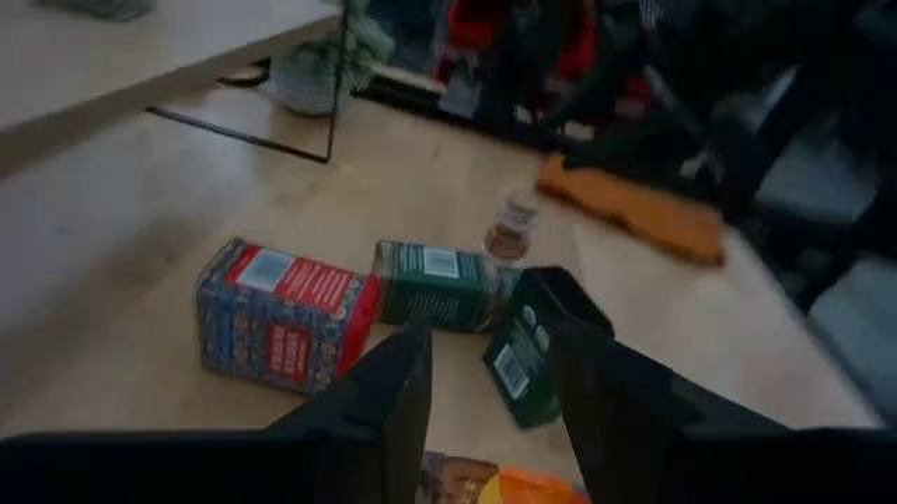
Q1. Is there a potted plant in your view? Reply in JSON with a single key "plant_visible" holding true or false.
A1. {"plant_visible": true}

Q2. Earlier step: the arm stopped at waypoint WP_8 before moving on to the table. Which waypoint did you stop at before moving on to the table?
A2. I stopped at waypoint WP_8.

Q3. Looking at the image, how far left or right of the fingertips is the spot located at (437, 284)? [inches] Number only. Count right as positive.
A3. -0.8

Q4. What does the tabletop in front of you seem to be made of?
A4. The tabletop seems to be made of light-coloured wood.

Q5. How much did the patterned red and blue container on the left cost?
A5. I can't tell what it cost, since nothing I can see shows its price.

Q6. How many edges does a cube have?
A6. A cube has twelve edges.

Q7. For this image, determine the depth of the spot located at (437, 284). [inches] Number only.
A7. 11.5

